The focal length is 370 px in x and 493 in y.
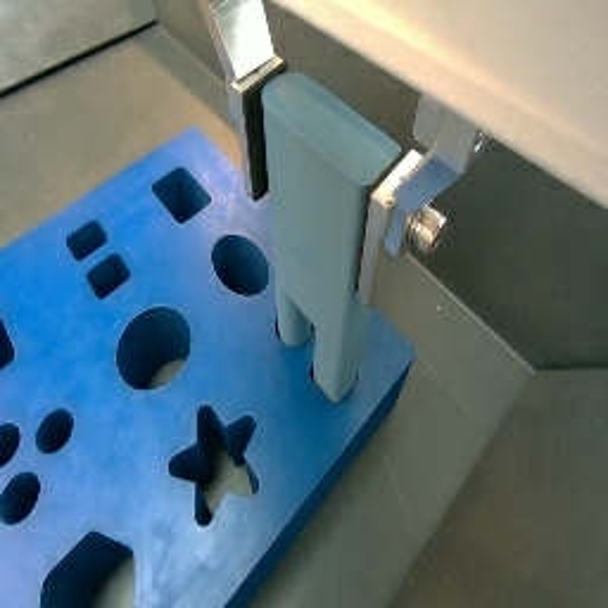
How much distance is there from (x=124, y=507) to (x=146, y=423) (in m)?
0.031

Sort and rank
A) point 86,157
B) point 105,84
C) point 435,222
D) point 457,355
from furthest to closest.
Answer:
point 105,84, point 86,157, point 457,355, point 435,222

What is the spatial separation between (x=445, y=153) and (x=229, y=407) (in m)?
0.146

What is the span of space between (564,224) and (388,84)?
0.146 m

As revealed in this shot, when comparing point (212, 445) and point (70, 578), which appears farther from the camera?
point (212, 445)

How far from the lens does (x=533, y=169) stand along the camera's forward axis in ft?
0.771

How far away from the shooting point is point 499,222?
0.858ft

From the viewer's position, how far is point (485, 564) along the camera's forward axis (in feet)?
0.609

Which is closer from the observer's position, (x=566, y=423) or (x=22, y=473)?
(x=22, y=473)

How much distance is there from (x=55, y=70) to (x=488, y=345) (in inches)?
20.88

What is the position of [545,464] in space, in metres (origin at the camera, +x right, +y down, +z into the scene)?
(0.138, 0.067, 0.205)

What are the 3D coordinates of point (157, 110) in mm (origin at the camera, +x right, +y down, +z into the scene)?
(-157, -164, 415)

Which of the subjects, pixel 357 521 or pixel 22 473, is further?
pixel 357 521

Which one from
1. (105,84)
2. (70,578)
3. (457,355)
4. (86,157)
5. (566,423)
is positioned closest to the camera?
(70,578)

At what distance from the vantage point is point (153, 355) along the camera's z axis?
24.8 cm

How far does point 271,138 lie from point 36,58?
46.6 centimetres

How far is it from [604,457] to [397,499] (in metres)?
0.109

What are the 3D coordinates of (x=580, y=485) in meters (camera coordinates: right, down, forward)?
(0.143, 0.069, 0.185)

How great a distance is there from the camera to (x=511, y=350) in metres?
0.280

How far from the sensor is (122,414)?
195 millimetres

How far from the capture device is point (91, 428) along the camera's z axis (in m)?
0.192

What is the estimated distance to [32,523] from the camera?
171 millimetres

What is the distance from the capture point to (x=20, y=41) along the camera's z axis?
17.01 inches
